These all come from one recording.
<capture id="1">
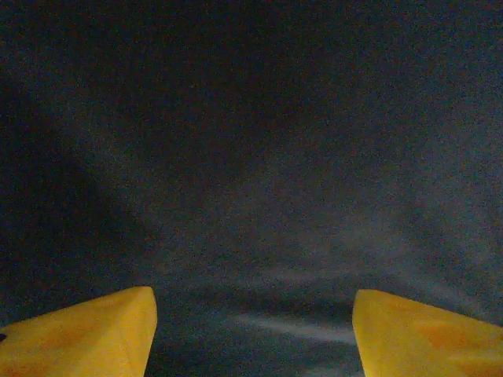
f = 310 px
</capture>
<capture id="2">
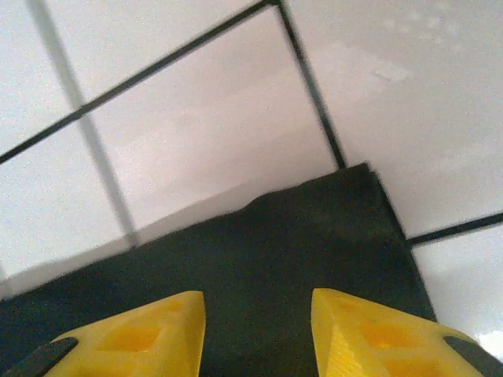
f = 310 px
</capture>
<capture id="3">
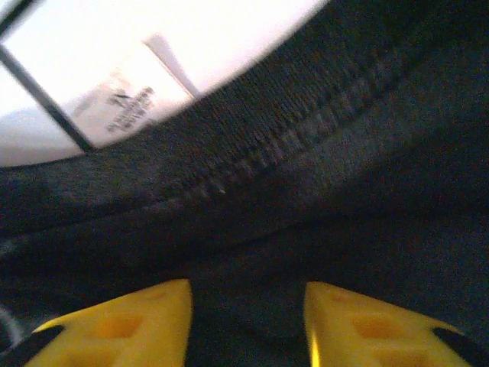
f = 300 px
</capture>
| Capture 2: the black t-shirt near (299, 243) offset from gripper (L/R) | right by 17 millimeters |
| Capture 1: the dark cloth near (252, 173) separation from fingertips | 47 millimeters |
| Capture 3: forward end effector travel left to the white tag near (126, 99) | 17 millimeters |
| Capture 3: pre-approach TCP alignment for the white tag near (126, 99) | left by 34 millimeters and up by 56 millimeters |
